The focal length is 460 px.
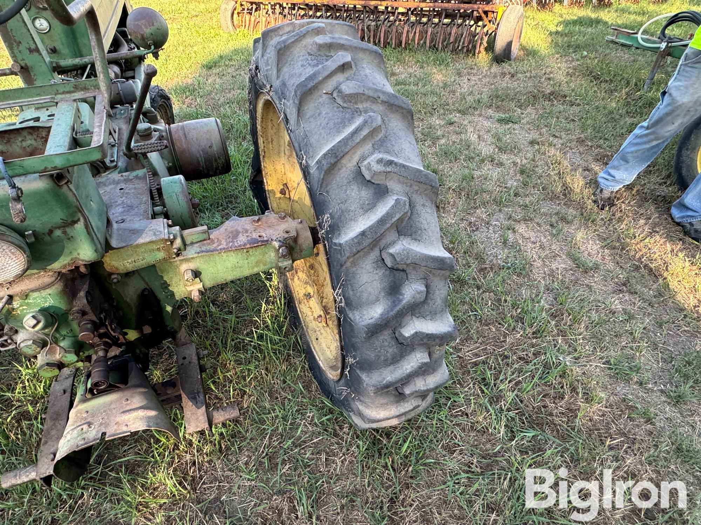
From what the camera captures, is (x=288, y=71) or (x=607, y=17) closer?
(x=288, y=71)

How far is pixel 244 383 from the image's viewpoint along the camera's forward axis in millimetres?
2025

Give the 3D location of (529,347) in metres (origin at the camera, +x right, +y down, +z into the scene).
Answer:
(0.86, 0.41, 2.20)

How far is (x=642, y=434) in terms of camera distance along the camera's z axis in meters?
1.86

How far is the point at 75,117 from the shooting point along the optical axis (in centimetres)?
129

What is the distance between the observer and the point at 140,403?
4.94ft

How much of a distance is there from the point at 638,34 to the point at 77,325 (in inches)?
231

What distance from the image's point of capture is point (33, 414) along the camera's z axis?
1.90m

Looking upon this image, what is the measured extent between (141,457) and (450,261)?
1.41m

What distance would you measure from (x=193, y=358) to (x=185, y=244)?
62 cm

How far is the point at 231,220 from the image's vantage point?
1.60 metres

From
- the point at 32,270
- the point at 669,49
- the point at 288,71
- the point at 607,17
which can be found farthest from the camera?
the point at 607,17

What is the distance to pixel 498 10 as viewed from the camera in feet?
17.6

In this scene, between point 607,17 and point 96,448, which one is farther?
point 607,17

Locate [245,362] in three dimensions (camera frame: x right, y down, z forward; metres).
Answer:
(-0.48, 0.46, 2.12)

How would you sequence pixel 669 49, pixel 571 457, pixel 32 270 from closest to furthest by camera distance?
pixel 32 270 < pixel 571 457 < pixel 669 49

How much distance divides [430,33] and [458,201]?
3.52 meters

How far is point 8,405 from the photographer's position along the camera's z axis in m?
1.97

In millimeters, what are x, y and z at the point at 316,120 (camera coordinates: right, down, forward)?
(-100, -418, 1342)

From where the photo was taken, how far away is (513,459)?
1.75 m

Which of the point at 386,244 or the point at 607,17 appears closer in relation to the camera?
the point at 386,244

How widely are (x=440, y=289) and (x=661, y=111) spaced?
8.23ft

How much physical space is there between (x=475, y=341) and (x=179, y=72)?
4.81m
